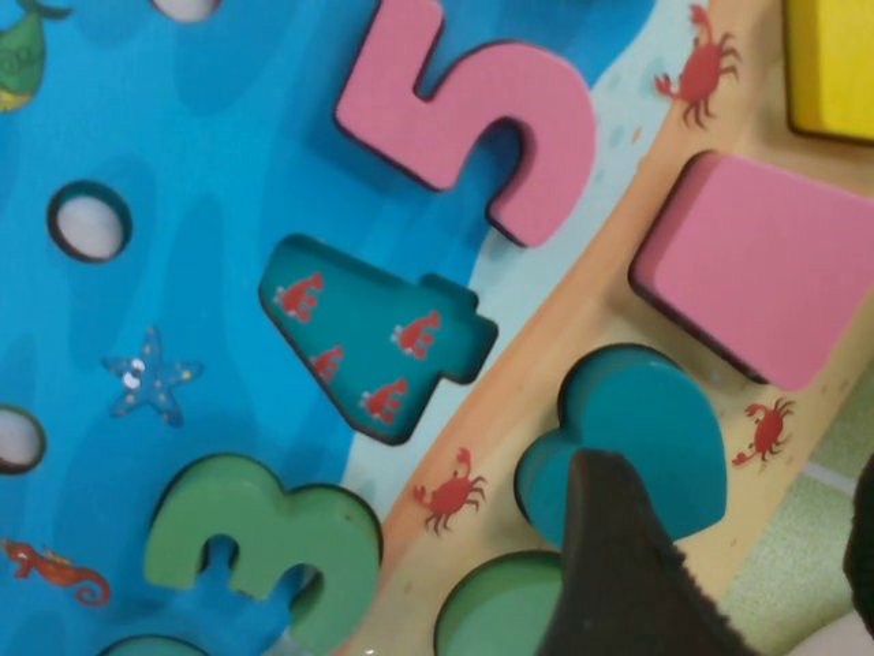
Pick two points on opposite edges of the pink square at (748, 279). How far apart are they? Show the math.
Physical span ~ 2.9 cm
Opposite edges: (711, 346), (806, 178)
Apparent span = sqrt((806 - 711)**2 + (346 - 178)**2) = 193 px
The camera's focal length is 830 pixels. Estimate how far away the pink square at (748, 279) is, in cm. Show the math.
Depth = focal length * physical span / apparent span = 830 * 2.9 / 193 = 12.5 cm
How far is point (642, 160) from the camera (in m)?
0.130
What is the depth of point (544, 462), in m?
0.136
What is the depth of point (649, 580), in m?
0.078
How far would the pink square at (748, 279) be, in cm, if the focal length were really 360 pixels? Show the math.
Depth = focal length * physical span / apparent span = 360 * 2.9 / 193 = 5.4 cm
